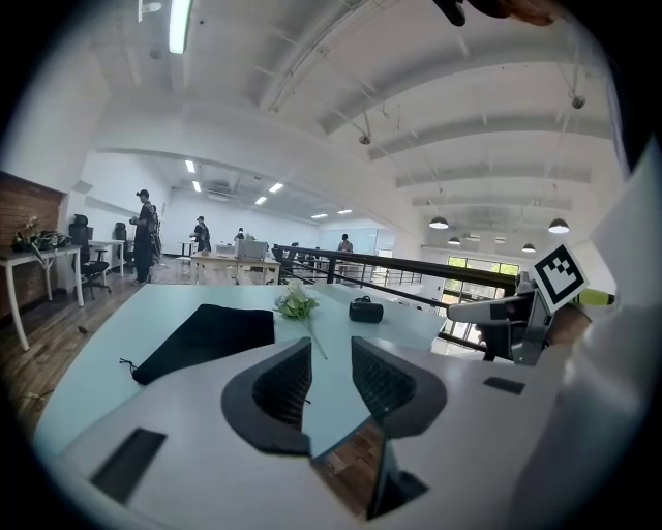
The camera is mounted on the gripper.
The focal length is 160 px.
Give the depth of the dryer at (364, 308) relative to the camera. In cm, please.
~54 centimeters
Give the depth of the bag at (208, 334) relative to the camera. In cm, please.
~29 centimeters
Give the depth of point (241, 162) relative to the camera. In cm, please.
~196 centimeters
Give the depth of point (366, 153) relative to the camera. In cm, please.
~353 centimeters
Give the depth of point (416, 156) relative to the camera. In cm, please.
~321 centimeters
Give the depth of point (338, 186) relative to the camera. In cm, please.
~325 centimeters
